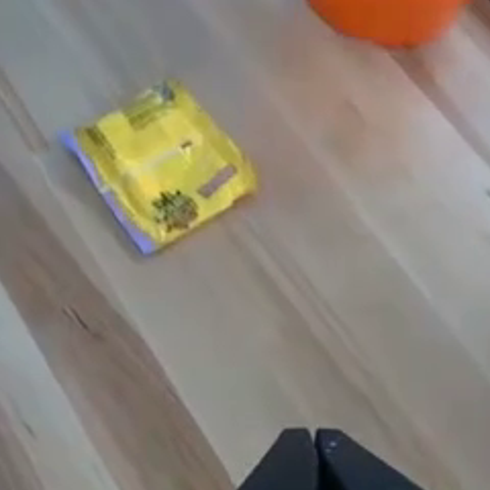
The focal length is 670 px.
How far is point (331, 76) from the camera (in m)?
0.393
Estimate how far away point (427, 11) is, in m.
0.390
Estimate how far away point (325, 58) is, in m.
0.399
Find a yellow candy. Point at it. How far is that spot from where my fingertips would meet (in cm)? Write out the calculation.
Where the fingertips would meet: at (322, 457), depth ≈ 10.9 cm
Yellow candy: at (158, 164), depth ≈ 34.1 cm
Ahead = object depth − fingertip depth = 34.1 − 10.9 = 23.2 cm
Right of the fingertips ≈ -6.2 cm
Down from the fingertips ≈ -11.1 cm
Total distance = √(ahead² + right² + down²) = √(23.2² + (-6.2)² + (-11.1)²) = 26.5 cm
